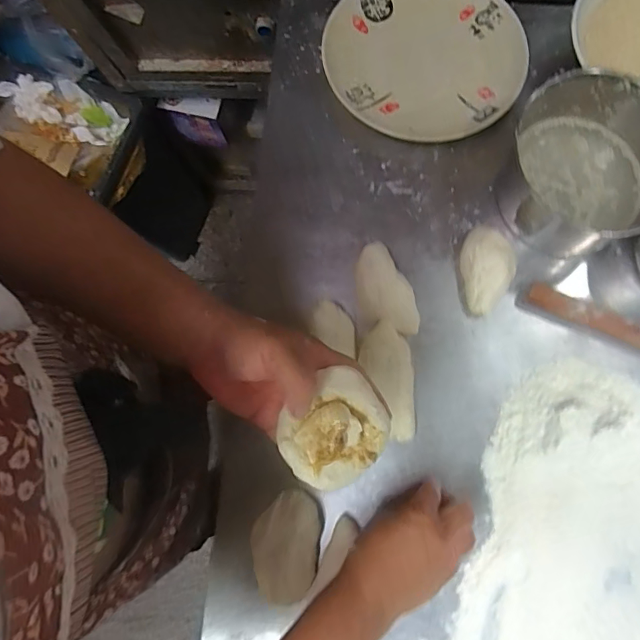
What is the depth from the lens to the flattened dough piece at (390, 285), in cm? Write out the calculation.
Edges: (378, 242), (401, 334)
Physical size parallel to the image plane ~ 10.5 cm
Apparent size = sqrt((401 - 378)**2 + (334 - 242)**2) = 95 px
Focal length ~ 470 px
Depth = focal length * physical size / apparent size = 470 * 10.5 / 95 = 51.9 cm
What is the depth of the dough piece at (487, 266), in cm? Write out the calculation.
Edges: (483, 225), (483, 316)
Physical size parallel to the image plane ~ 10.1 cm
Apparent size = 316 - 225 = 91 px
Depth = focal length * physical size / apparent size = 470 * 10.1 / 91 = 52.2 cm
